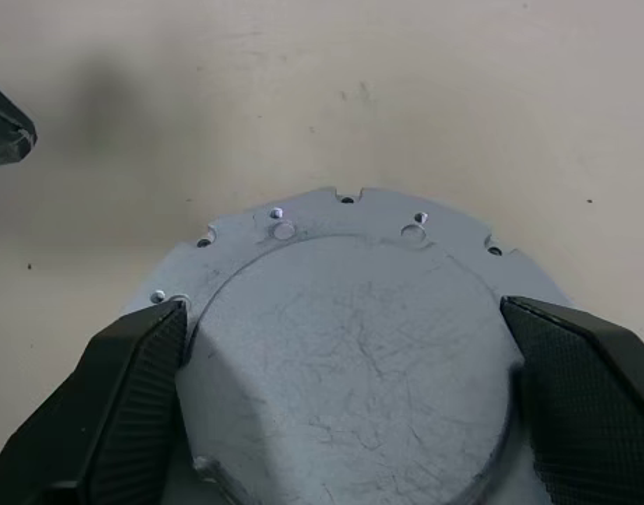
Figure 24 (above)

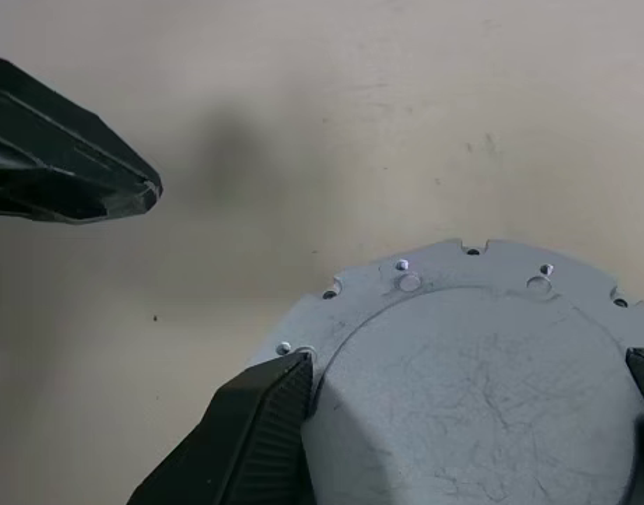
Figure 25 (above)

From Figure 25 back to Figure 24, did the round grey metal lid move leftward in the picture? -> yes
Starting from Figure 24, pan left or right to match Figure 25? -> left
